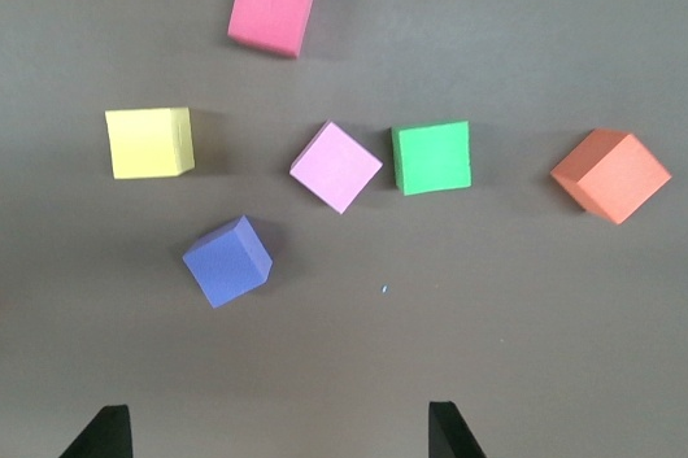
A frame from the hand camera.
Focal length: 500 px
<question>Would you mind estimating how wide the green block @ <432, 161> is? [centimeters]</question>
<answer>about 6.6 cm</answer>
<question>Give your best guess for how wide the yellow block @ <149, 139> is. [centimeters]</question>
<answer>about 7.5 cm</answer>
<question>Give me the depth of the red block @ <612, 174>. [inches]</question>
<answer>about 17.7 in</answer>
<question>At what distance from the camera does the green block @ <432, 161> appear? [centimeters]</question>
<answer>about 45.4 cm</answer>
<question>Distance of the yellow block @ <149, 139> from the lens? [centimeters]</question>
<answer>about 44.7 cm</answer>
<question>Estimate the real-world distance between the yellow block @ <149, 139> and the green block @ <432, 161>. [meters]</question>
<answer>about 0.254 m</answer>
